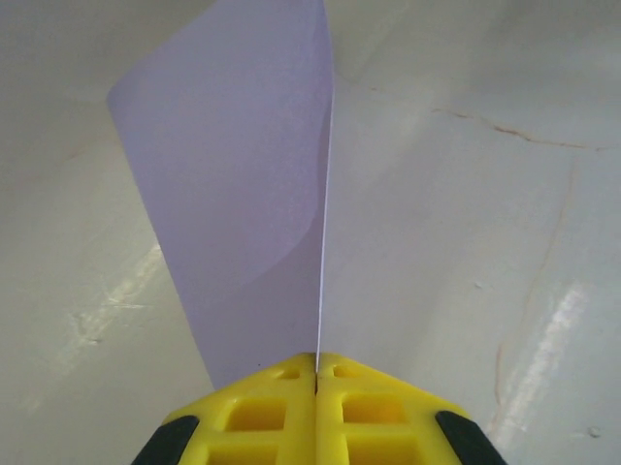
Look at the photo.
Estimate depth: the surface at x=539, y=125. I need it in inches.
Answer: 5.6 in
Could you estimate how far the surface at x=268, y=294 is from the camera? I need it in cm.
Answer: 12.8 cm
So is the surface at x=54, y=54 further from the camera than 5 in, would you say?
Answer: Yes
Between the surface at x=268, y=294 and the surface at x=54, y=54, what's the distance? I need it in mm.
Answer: 146 mm
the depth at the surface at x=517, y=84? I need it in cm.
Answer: 14.7 cm
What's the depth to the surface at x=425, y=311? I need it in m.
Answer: 0.123 m
